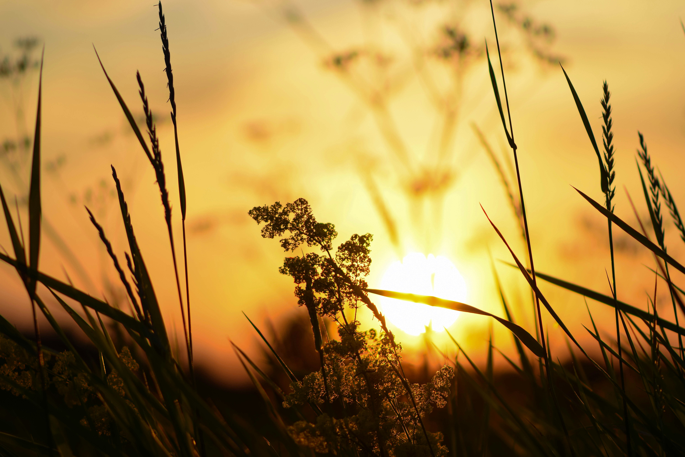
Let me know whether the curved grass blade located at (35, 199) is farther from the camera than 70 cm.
No.
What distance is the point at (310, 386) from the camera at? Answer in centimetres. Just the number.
46.4
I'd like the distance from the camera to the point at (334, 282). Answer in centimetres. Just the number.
46.2
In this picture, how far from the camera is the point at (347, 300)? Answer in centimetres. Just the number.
47.9
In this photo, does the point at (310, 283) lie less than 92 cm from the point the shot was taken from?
Yes.
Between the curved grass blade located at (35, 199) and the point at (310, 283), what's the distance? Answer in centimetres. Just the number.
21.1
